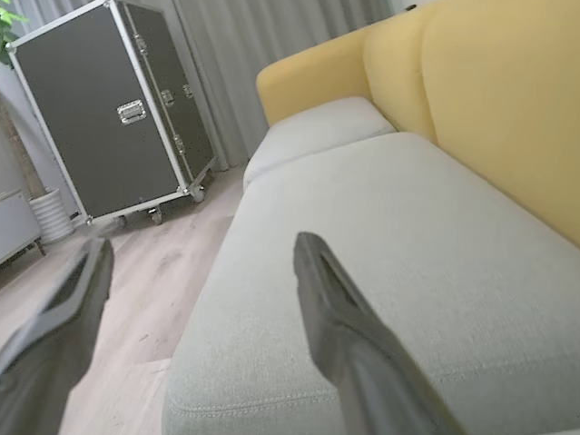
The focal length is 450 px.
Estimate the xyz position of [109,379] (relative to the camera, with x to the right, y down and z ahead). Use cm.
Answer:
(-51.8, 47.2, 122.4)

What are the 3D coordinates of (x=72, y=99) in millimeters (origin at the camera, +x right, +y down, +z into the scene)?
(-1244, -687, 2387)

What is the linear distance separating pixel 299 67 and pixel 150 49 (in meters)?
0.886

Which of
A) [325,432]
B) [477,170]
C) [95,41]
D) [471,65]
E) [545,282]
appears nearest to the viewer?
[325,432]

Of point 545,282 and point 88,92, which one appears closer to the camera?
point 545,282

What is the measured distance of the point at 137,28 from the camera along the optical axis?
96.14 inches

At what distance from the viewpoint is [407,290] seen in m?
0.589

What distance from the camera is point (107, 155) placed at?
249.4 cm

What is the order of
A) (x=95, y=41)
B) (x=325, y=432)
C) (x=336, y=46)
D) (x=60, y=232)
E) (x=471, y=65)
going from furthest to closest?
(x=60, y=232), (x=336, y=46), (x=95, y=41), (x=471, y=65), (x=325, y=432)

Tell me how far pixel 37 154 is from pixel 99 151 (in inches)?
51.29

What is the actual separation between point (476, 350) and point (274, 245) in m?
0.413

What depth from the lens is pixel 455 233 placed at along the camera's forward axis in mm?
699

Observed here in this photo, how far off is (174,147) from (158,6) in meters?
1.455

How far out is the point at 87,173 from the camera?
253.2cm

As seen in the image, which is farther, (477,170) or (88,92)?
(88,92)

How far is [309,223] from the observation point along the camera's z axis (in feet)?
2.882

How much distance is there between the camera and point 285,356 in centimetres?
53.9

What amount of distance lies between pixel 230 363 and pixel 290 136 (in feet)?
4.978

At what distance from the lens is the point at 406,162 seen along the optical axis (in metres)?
1.108

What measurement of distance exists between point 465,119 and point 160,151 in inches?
70.55

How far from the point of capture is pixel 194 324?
679mm

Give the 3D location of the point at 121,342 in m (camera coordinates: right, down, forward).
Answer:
(-0.552, 0.416, 1.404)

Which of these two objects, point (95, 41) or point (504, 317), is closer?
point (504, 317)
